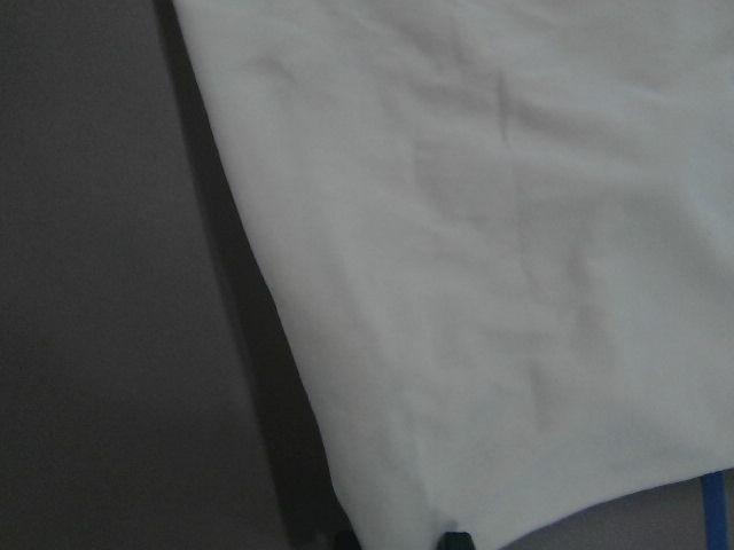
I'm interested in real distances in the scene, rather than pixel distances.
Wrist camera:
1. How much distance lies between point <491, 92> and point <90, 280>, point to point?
13.6 cm.
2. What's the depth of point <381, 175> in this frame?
16.7 cm.
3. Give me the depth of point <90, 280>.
14.6 cm.
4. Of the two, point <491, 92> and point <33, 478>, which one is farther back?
Point <491, 92>.
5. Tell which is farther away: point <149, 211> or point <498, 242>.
Point <498, 242>.
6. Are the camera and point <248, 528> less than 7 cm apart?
No.
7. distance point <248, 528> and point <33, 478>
6.0 cm.
